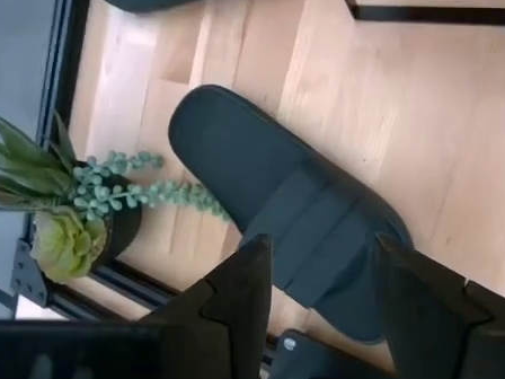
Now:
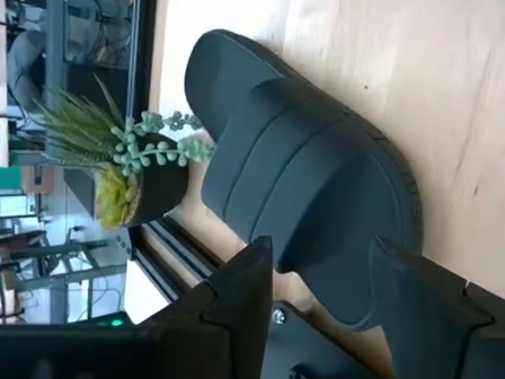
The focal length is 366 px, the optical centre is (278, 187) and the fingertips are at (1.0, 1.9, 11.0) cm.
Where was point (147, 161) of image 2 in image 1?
[118, 205]
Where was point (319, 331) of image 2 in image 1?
[337, 350]
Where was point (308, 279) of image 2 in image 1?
[321, 309]
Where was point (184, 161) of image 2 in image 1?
[155, 204]
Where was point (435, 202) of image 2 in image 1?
[419, 247]
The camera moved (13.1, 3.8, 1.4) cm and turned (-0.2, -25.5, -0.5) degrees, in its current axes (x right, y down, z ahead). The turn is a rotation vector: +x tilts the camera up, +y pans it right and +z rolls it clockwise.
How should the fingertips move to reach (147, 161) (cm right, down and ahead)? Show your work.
In image 1: (118, 205)
Lens distortion: small
Without the rotation = (118, 205) rotated by (0.2, 25.5, 0.5) degrees = (290, 202)
Disparity in x = 290 - 147 = 143 px
Pixels from centre = 290 - 278 = 12 px
Depth = (focal length * move right - pixels from centre * move ahead) / disparity = (366 * 13.1 - 12 * 1.4) / 143 = (4794.6 - 16.8) / 143 = 4777.8 / 143 = 33.4 cm
Right of the camera = (x - centre x) * depth / focal length = (147 - 278) * 33.4 / 366 = -12.0 cm
Down from the camera = (y - centre y) * depth / focal length = (161 - 187) * 33.4 / 366 = -2.4 cm
Offset = (right, down, depth) - fingertips = (-12.0, -2.4, 33.4) - (1.0, 1.9, 11.0) = (-13.0, -4.3, 22.4) cm
Would closing now pinch that exact spot? no
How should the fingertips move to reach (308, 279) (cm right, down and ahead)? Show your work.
In image 1: (321, 309)
Lens distortion: small
Without the rotation = (321, 309) rotated by (0.2, 25.5, 0.5) degrees = (507, 330)
Disparity in x = 507 - 308 = 199 px
Pixels from centre = 507 - 278 = 229 px
Depth = (focal length * move right - pixels from centre * move ahead) / disparity = (366 * 13.1 - 229 * 1.4) / 199 = (4794.6 - 320.6) / 199 = 4474 / 199 = 22.5 cm
Right of the camera = (x - centre x) * depth / focal length = (308 - 278) * 22.5 / 366 = 1.8 cm
Down from the camera = (y - centre y) * depth / focal length = (279 - 187) * 22.5 / 366 = 5.7 cm
Offset = (right, down, depth) - fingertips = (1.8, 5.7, 22.5) - (1.0, 1.9, 11.0) = (0.8, 3.8, 11.5) cm
Would closing now pinch that exact spot? no
